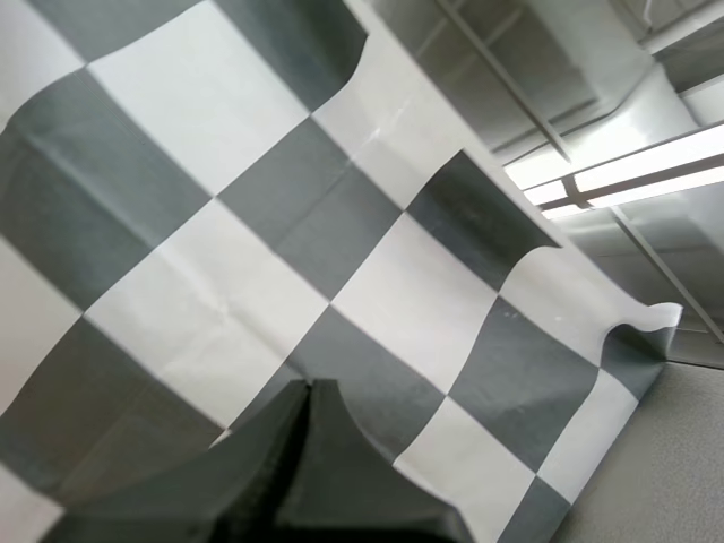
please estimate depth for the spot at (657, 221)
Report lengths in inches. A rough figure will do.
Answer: Roughly 89 inches from the viewpoint.
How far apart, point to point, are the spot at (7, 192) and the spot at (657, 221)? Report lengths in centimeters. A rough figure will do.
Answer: Around 264 centimeters.
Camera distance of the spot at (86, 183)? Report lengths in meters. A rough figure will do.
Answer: The camera is 0.38 meters from the spot at (86, 183).
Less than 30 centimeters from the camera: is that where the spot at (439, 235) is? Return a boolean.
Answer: false
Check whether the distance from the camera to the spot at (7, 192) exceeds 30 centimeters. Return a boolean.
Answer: true
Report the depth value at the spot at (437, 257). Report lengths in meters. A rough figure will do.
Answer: Somewhere near 0.53 meters.
